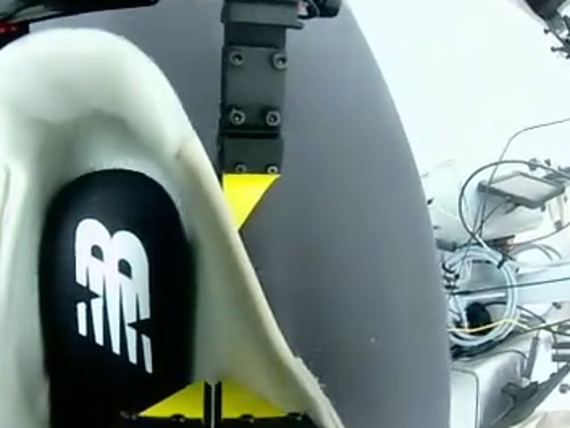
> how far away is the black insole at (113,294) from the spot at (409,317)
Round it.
16 cm
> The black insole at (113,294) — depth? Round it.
12 cm
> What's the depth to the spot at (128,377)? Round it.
11 cm
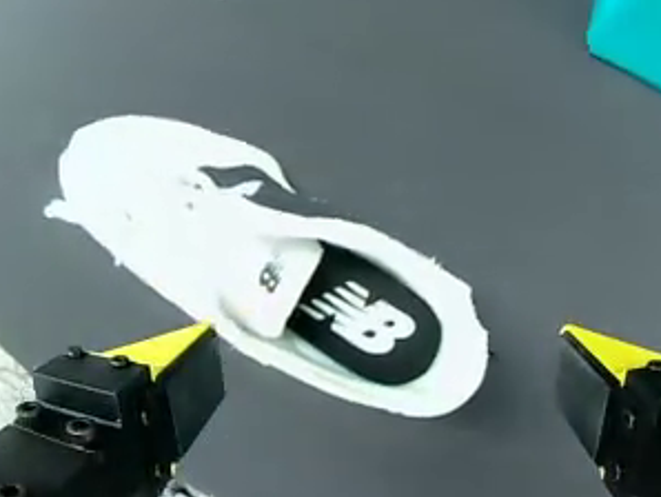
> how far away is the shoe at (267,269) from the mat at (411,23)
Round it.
22 cm
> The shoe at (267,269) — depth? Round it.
23 cm
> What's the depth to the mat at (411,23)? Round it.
31 cm
